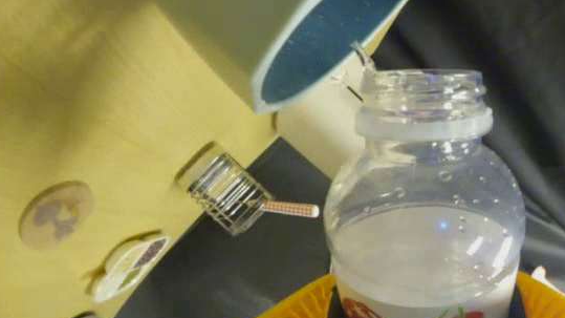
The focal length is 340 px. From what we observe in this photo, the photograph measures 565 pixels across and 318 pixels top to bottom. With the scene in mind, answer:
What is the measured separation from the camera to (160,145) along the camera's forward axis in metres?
0.371

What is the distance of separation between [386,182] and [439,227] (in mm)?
20

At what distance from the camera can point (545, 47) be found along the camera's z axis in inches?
22.88

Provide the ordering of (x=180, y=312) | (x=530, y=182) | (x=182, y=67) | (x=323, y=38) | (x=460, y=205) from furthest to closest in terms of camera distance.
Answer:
(x=530, y=182) → (x=180, y=312) → (x=182, y=67) → (x=323, y=38) → (x=460, y=205)

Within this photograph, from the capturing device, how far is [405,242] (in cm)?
8.5

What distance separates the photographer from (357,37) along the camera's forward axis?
0.146m

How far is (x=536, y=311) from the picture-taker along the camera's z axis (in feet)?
0.259

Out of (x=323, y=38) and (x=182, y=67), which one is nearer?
(x=323, y=38)

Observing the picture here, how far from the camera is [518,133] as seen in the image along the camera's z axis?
852mm

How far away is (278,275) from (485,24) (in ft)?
2.964

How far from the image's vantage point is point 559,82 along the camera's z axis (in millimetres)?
615

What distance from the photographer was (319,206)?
0.940 metres

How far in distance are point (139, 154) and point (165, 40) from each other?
0.500 feet

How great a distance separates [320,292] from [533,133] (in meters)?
0.995

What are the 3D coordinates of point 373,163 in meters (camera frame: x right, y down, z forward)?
(0.026, 0.001, 0.096)

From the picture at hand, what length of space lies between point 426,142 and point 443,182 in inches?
0.52

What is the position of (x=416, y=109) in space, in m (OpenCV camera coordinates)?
(0.034, -0.015, 0.083)

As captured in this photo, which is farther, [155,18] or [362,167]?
[155,18]

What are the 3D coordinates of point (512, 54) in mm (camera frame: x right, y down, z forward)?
(547, -306, 672)

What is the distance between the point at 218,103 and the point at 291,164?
0.581 m

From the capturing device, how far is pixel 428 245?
0.082 meters

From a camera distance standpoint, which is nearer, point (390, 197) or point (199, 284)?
point (390, 197)

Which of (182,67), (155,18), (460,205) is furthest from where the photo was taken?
(182,67)
